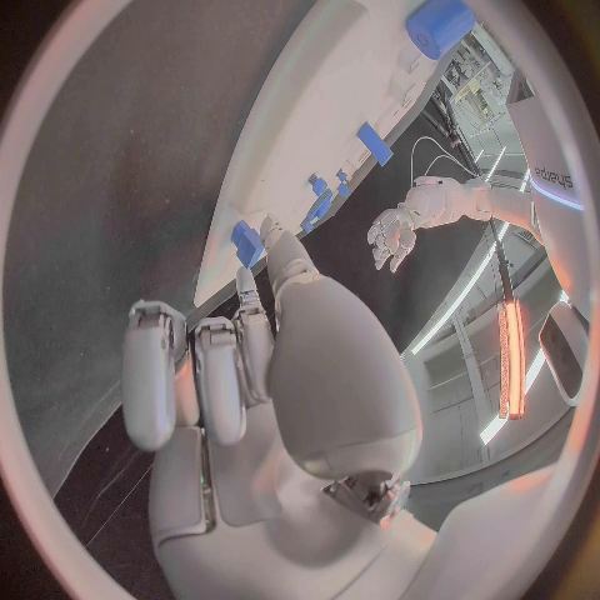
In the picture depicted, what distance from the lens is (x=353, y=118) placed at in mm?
97

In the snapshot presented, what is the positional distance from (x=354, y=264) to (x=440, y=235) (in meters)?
0.728

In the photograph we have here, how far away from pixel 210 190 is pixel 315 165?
88 mm

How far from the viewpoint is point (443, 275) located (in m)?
1.046

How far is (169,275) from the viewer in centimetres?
9.6

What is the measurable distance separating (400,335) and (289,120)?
1570 mm

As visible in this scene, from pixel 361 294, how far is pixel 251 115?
4.163 feet

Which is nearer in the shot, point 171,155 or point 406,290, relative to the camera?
point 171,155

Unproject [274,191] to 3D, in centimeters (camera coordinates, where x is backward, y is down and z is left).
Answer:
(-10.4, -5.8, 1.3)

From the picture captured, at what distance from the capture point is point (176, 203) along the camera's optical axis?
0.065 m

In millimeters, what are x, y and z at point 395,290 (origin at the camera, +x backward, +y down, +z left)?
(-1166, -56, -782)

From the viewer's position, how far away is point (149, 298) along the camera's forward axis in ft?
0.294

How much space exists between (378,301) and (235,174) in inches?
52.47

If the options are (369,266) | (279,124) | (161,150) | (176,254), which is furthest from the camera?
(369,266)

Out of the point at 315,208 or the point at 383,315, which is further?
the point at 383,315

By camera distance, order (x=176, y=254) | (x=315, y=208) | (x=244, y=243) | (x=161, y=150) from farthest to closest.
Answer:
1. (x=315, y=208)
2. (x=244, y=243)
3. (x=176, y=254)
4. (x=161, y=150)

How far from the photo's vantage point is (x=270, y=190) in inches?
3.89

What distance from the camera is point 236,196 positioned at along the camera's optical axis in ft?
0.288

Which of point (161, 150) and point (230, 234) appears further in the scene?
point (230, 234)

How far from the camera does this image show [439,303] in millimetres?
1116

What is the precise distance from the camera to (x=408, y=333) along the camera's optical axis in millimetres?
1267

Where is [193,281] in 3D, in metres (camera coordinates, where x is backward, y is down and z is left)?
(-0.132, -0.013, 0.089)
